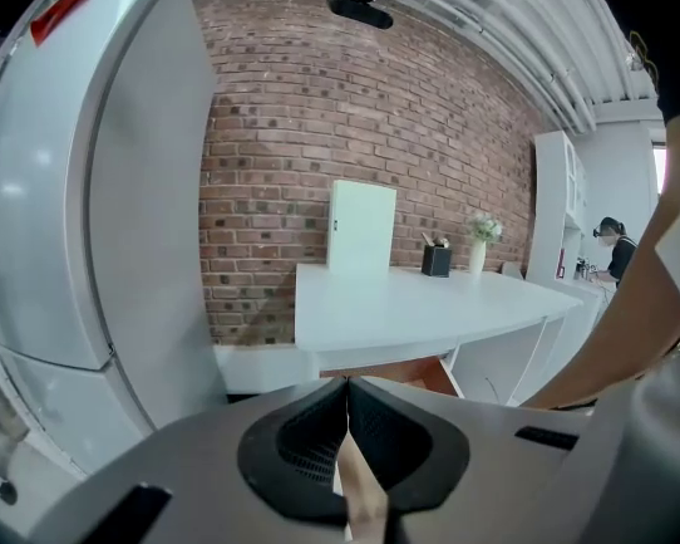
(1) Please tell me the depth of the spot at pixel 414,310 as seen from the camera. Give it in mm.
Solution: roughly 366 mm
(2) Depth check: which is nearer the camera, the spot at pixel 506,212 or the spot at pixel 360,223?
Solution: the spot at pixel 360,223
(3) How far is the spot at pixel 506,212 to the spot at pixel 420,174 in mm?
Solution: roughly 762 mm
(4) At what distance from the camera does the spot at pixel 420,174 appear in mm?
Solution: roughly 817 mm
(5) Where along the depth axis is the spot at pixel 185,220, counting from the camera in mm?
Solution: roughly 486 mm
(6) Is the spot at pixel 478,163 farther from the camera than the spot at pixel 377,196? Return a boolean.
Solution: true
